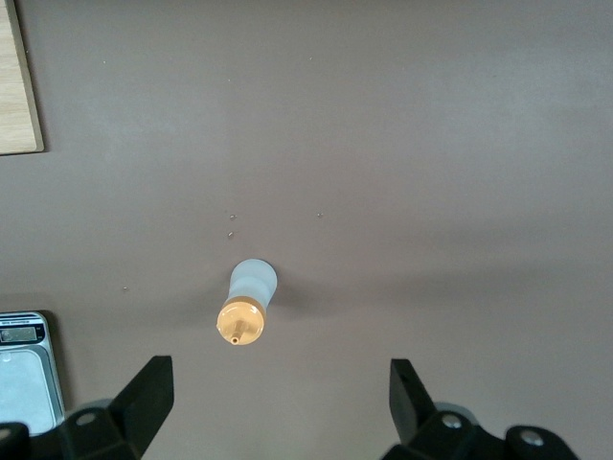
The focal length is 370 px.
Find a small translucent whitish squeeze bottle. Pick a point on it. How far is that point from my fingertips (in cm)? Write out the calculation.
Where the fingertips would meet: pixel (284, 366), depth ≈ 16.4 cm
Small translucent whitish squeeze bottle: pixel (241, 318), depth ≈ 41.1 cm
Ahead = object depth − fingertip depth = 41.1 − 16.4 = 24.7 cm
Right of the fingertips ≈ -6.3 cm
Down from the fingertips ≈ 3.7 cm
Distance = √(ahead² + right² + down²) = √(24.7² + (-6.3)² + 3.7²) = 25.8 cm
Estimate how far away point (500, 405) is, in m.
0.620
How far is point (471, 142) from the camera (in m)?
0.540
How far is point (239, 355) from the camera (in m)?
0.598
